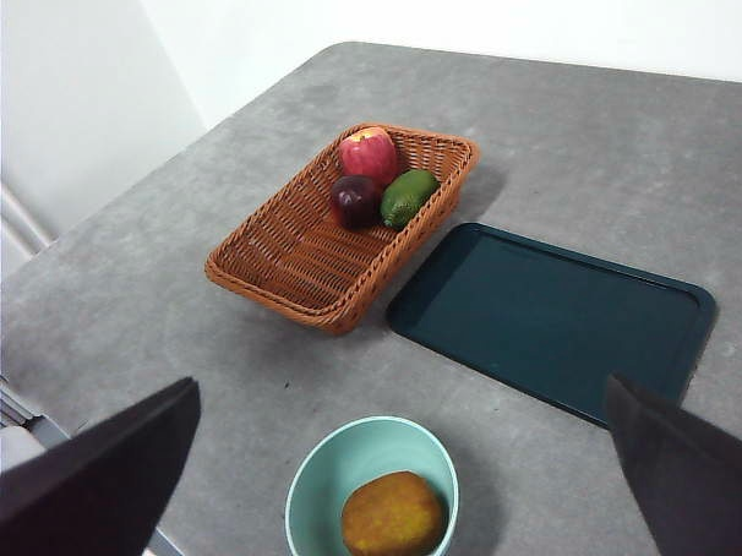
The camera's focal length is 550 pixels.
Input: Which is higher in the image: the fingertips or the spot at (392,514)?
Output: the fingertips
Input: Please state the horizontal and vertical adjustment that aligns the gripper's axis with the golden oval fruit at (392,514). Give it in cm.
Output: 0.7 cm to the left, then 22.6 cm down
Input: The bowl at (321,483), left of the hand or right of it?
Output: left
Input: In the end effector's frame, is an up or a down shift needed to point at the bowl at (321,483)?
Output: down
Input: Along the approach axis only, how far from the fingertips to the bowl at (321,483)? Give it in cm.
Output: approximately 22.6 cm
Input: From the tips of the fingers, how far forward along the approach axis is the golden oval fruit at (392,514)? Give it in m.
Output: approximately 0.185 m
